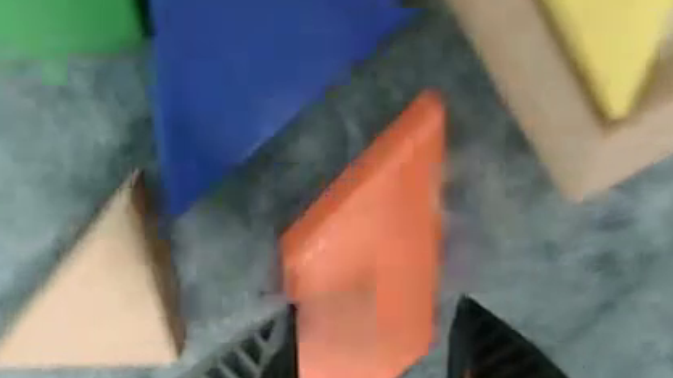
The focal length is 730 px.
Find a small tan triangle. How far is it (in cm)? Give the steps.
Location: (105, 298)
Edges: (58, 262), (176, 356)
Size in pixels = √((176 − 58)² + (356 − 262)²) = 151 px
True size ≈ 2.4 cm
Depth = focal length × true size / size in pixels = 730 × 2.4 / 151 = 11.6 cm
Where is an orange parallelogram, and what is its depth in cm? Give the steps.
Location: (369, 240)
Edges: (278, 265), (439, 270)
Size in pixels = √((439 − 278)² + (270 − 265)²) = 161 px
True size ≈ 2.8 cm
Depth = focal length × true size / size in pixels = 730 × 2.8 / 161 = 12.7 cm
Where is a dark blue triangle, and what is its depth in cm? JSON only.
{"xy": [247, 16], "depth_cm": 9.3}
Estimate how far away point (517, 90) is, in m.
0.103
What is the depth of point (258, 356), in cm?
11.4
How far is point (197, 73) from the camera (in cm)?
9.6
